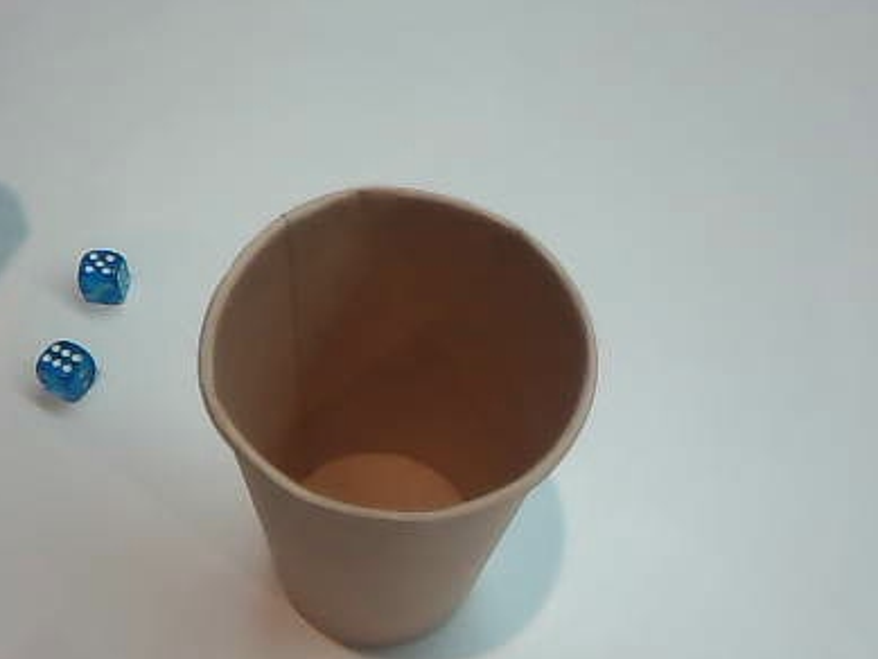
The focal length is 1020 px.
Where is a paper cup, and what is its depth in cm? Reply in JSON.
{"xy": [393, 429], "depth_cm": 27.5}
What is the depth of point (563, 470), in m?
0.29
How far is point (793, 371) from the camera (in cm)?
31.4
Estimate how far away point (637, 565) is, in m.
0.27
